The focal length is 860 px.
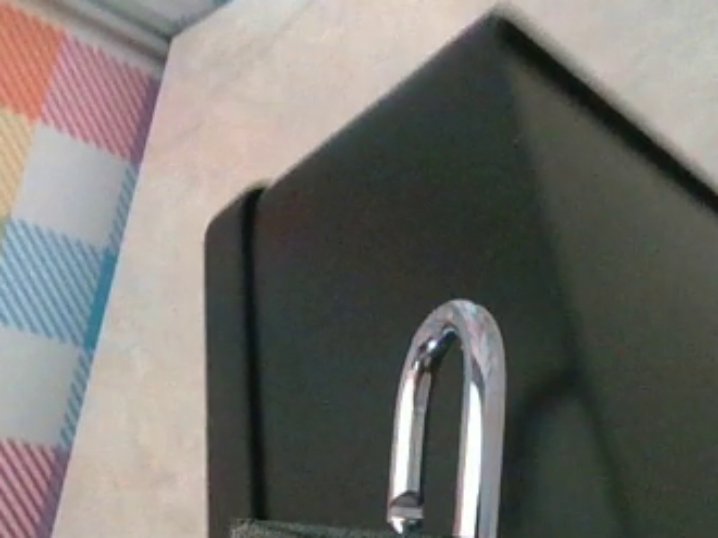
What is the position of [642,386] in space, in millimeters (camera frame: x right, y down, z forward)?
(43, 18, 130)

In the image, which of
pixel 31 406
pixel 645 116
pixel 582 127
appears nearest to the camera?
pixel 582 127

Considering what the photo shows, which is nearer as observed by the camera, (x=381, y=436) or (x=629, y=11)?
(x=381, y=436)

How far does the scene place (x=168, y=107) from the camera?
2.323ft

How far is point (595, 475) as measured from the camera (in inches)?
4.35

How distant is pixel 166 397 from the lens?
1.836 feet

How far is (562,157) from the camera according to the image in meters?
0.15

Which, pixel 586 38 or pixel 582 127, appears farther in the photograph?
pixel 586 38

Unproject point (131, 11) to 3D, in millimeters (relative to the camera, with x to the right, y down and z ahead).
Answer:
(-202, -228, 759)

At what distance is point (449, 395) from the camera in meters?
0.14

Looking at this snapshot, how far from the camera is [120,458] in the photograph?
1.916ft

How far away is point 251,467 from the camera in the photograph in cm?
16.2

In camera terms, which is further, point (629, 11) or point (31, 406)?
point (31, 406)

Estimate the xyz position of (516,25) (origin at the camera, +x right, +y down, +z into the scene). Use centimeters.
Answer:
(2.9, -4.5, 15.9)

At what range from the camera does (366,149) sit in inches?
6.68

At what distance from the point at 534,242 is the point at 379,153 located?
45mm

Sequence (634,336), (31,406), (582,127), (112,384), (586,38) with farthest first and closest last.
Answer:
(31,406) > (112,384) > (586,38) > (582,127) > (634,336)

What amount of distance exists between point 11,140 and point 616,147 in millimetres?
636

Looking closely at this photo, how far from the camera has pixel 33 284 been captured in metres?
0.70

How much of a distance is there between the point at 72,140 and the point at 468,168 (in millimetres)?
659

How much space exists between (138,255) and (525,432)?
58.0 centimetres

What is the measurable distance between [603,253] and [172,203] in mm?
537

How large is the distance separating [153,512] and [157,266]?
0.610 feet
